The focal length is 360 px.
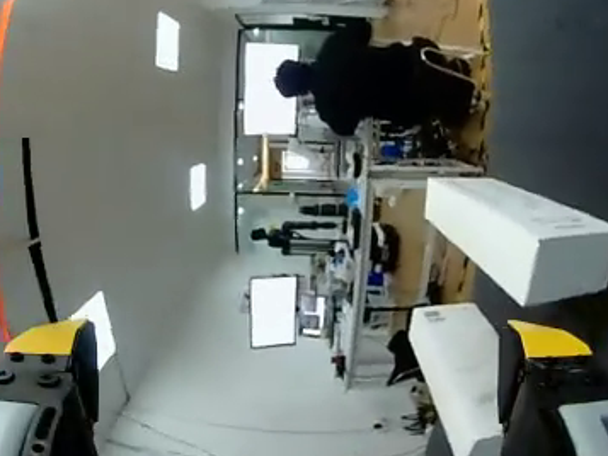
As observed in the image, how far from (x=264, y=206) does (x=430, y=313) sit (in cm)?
583.3

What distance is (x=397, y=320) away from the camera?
3775 mm

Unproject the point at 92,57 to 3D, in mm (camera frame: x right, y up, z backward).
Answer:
(-1551, 1187, -2062)

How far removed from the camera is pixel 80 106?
6.732ft

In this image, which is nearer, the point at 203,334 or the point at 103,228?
the point at 103,228

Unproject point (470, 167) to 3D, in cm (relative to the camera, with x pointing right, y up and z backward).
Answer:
(102.3, 34.2, -200.8)

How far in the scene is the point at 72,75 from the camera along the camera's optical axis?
1.876 m

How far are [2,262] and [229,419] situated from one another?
220.3cm

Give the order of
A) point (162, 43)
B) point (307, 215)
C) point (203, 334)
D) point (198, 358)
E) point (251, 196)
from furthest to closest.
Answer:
point (251, 196)
point (307, 215)
point (203, 334)
point (198, 358)
point (162, 43)

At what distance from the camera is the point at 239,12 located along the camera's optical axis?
432.3cm

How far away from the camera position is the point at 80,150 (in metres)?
2.138

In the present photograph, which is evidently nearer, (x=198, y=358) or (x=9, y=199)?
(x=9, y=199)

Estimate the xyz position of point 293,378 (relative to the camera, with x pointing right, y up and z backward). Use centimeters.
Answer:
(-9.7, -152.6, -339.8)

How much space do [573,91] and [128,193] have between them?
3.262 m

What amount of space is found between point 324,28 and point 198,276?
14.637 ft

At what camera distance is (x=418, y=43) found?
50.65 inches

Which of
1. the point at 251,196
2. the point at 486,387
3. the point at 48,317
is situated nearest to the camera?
the point at 486,387

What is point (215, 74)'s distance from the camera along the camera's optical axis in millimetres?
5064

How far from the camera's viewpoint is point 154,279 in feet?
11.766

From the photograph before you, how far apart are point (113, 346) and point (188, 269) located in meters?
2.100

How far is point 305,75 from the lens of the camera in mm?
1660

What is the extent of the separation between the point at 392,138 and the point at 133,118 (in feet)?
7.879

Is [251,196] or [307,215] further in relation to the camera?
[251,196]
